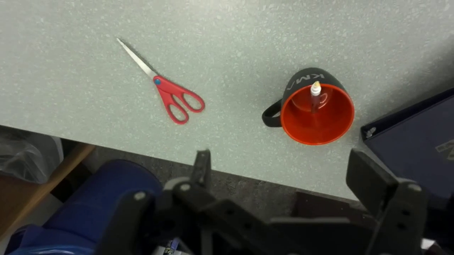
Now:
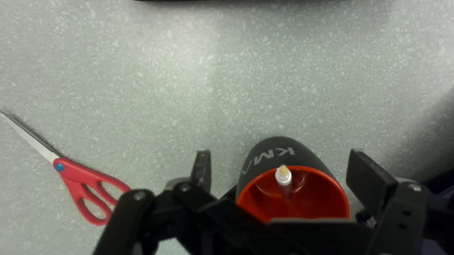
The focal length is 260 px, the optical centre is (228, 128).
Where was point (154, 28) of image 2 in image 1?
out of view
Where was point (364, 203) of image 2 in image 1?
on the gripper
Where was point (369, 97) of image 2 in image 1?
[384, 41]
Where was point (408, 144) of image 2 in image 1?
[408, 78]
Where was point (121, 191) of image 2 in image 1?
[196, 101]
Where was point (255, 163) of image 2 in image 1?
[297, 82]
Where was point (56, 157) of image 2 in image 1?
[155, 75]
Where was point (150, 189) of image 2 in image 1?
[217, 101]
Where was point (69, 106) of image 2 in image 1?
[166, 38]
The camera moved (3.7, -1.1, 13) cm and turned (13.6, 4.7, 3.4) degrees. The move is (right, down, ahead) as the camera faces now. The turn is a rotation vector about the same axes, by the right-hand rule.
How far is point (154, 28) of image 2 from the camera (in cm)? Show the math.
Same point in image 1: out of view, so can't triangulate
Depth by eye ≈ 24.8 cm
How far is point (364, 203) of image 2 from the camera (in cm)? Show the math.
Same point in image 1: it moves with the camera, so can't triangulate
Depth by eye ≈ 14.1 cm
